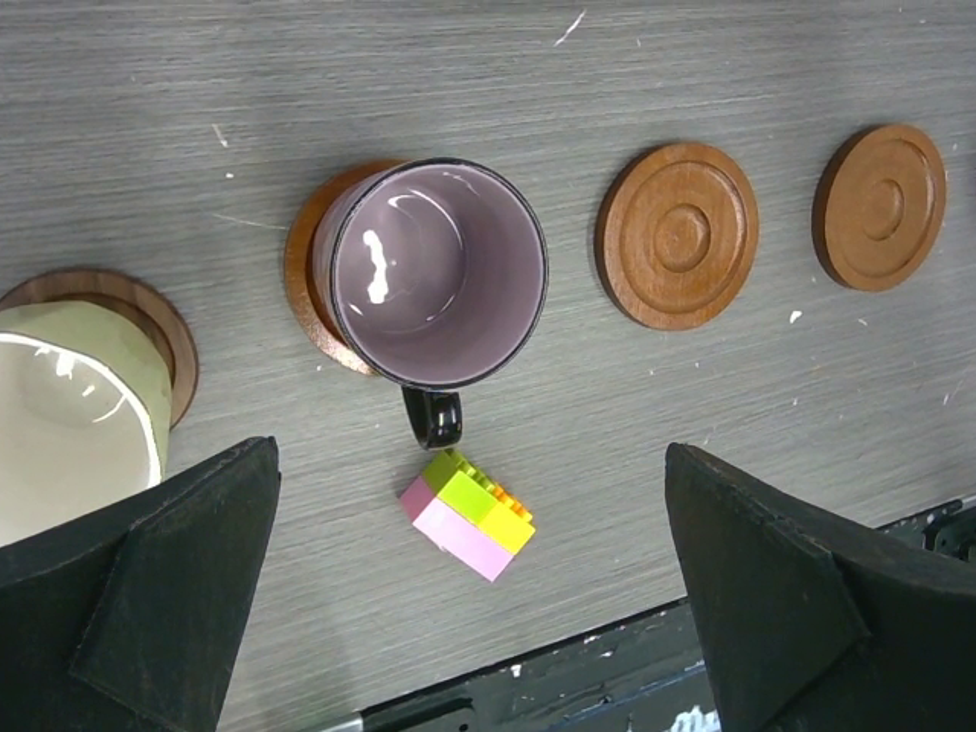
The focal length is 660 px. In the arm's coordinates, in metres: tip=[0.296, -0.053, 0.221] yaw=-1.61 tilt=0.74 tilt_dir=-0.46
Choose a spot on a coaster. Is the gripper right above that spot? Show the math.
Coaster: pixel (882, 189)
Where the gripper would land: (369, 358)
Offset right in the picture ≈ 0.365 m
Offset up in the picture ≈ 0.074 m
Picture right, in the arm's axes = (cos(yaw), sin(yaw)) = (cos(-1.61), sin(-1.61)) = (-0.039, -0.999)
Picture up, in the arm's axes = (-sin(yaw), cos(yaw)) = (0.999, -0.039)
Move = offset right * picture right + offset up * picture up = 0.365 * (-0.039, -0.999) + 0.074 * (0.999, -0.039) = (0.060, -0.368) m
New position = tip + move = (0.296, -0.053) + (0.060, -0.368) = (0.356, -0.421) m
Distance to move = sqrt(0.060^2 + (-0.368)^2) = 0.373 m
Lined up (within 0.02 m)? 0.373 >= 0.02, so no
